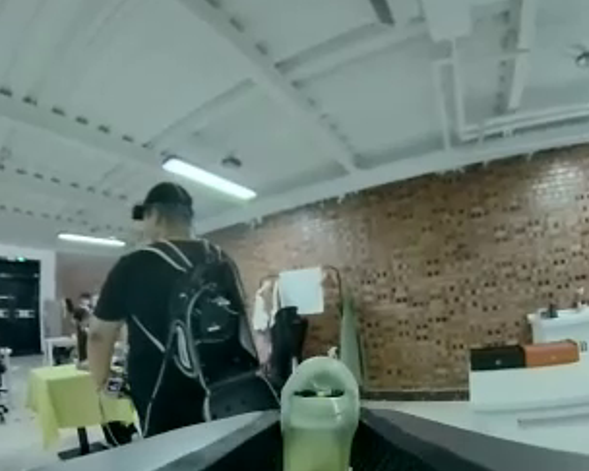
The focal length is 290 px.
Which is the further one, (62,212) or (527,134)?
(62,212)

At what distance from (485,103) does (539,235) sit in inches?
56.80

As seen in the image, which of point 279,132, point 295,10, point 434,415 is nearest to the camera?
point 295,10

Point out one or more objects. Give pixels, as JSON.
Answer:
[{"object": "handle", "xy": [318, 448]}]

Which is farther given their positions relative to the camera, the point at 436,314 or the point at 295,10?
the point at 436,314

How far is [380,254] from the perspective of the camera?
3263mm

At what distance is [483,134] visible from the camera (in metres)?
2.59

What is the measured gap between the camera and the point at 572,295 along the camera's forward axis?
2140 millimetres

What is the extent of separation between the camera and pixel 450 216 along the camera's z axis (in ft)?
9.65

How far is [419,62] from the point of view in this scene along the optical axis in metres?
2.13

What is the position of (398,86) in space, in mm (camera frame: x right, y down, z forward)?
(903, -1347, 2411)

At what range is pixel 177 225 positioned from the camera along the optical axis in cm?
114.5

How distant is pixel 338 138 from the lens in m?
3.17

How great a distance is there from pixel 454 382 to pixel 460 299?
34.98 inches

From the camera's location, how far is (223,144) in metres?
3.19

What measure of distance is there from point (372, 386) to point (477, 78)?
10.917 ft

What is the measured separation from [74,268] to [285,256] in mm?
4322

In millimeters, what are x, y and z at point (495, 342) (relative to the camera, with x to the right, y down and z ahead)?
(2020, 1042, 2457)
